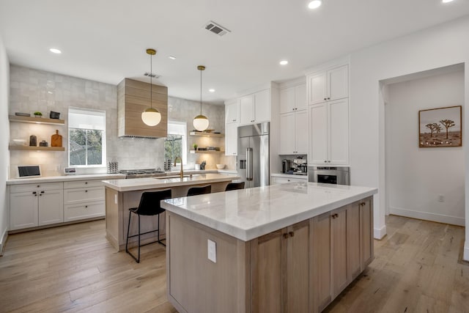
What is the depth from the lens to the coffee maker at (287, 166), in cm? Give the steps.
Opposite edges: (287, 159), (287, 173)
Physical size across the line of sight ≈ 33.0 cm
Apparent size = 173 - 159 = 14 px
Focal length ≈ 230 px
Depth = focal length × physical size / apparent size = 230 × 33.0 / 14 = 542.1 cm
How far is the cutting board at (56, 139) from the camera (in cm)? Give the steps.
Opposite edges: (56, 129), (56, 147)
Physical size across the line of sight ≈ 34.2 cm
Apparent size = 147 - 129 = 18 px
Depth = focal length × physical size / apparent size = 230 × 34.2 / 18 = 437.0 cm
